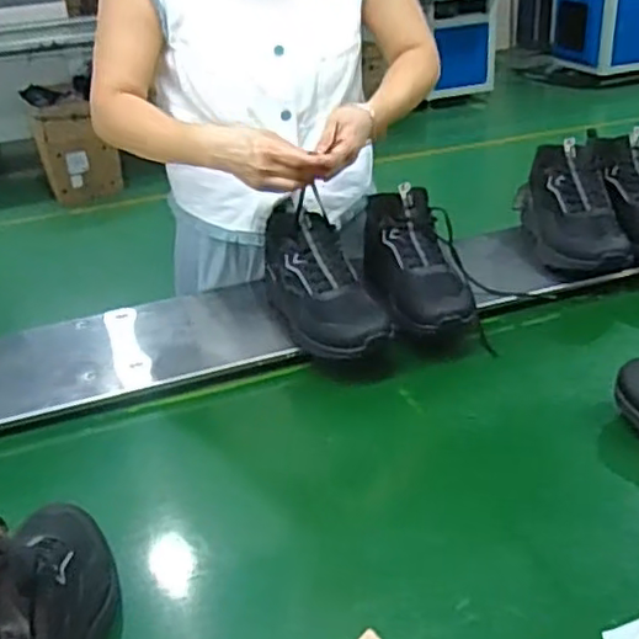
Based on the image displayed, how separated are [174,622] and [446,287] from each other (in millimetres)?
572

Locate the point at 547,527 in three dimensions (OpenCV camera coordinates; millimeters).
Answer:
(222, 203, 747)

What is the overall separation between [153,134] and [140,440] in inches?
15.68

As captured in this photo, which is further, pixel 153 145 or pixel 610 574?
pixel 153 145

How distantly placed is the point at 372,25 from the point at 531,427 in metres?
0.63

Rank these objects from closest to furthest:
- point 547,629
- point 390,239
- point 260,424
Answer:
point 547,629 < point 260,424 < point 390,239

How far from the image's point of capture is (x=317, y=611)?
688 mm

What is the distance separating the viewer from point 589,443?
86.0 cm

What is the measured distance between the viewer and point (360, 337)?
97.2 centimetres

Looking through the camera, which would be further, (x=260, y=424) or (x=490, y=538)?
(x=260, y=424)

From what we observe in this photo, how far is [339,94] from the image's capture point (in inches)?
44.37

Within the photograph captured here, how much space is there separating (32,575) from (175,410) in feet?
1.37

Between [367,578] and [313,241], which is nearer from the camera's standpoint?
[367,578]

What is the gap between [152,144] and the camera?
1032 millimetres

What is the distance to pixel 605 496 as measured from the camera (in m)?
0.78

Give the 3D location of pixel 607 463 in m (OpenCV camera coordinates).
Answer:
(0.312, 0.156, 0.831)

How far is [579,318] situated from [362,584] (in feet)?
1.91

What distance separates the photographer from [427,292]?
1.05 metres

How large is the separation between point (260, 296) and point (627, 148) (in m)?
0.62

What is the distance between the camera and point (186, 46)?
1075 millimetres

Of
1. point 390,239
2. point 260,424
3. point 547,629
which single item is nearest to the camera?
point 547,629

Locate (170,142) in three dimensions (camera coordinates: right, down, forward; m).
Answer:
(-0.195, -0.232, 1.022)

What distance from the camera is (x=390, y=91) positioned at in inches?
43.34
